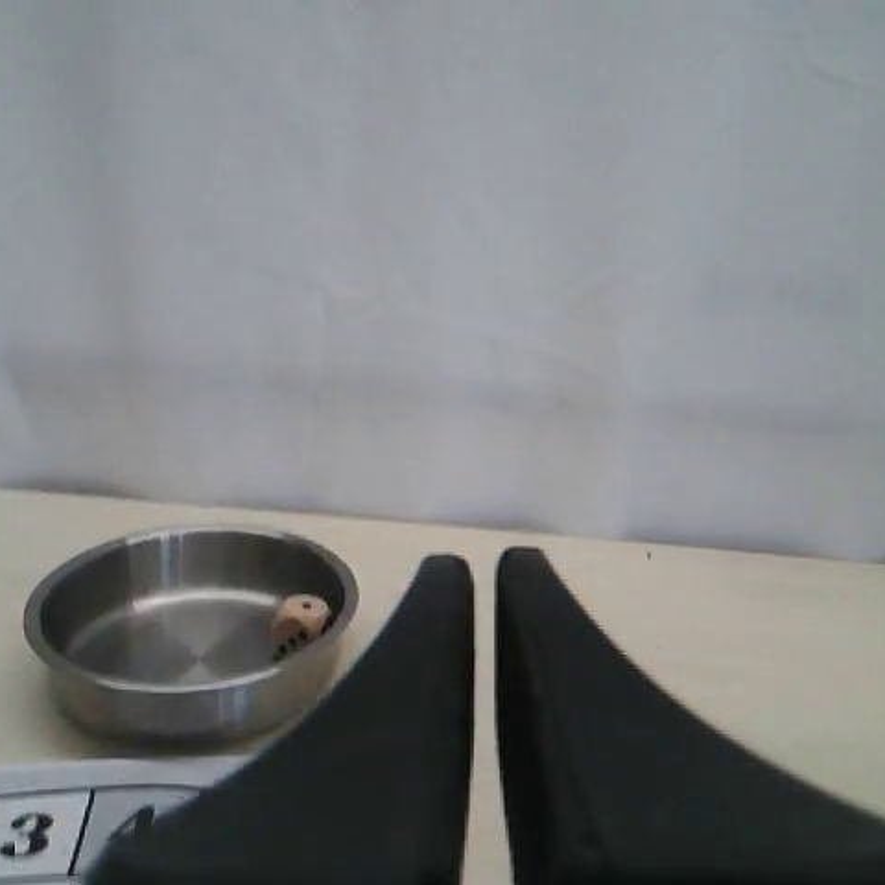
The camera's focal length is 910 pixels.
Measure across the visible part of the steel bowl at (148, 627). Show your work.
Actual size: about 16.0 cm
Opposite edges: (26, 635), (342, 635)
Size in the image = 342 - 26 = 316 px
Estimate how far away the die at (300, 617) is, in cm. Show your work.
Actual size: about 3.6 cm
Opposite edges: (272, 636), (325, 602)
Size in the image = sqrt((325 - 272)^2 + (636 - 602)^2) = 63 px
Distance from the camera = focal length * actual size / size in the image = 910 * 3.6 / 63 = 52.0 cm
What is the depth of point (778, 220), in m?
0.645
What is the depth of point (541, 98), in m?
0.625
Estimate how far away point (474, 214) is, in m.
0.655
